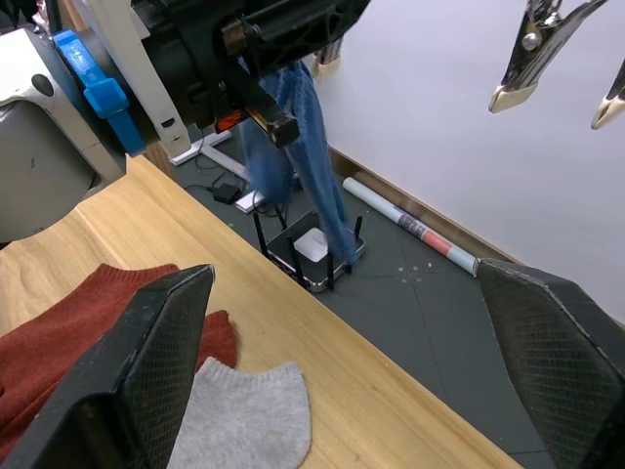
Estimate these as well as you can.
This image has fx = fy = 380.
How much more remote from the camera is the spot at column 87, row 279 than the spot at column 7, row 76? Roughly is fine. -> Something like 0.21 metres.
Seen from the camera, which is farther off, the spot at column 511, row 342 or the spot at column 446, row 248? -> The spot at column 446, row 248 is further away.
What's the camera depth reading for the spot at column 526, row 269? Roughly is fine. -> I'd estimate 0.09 metres.
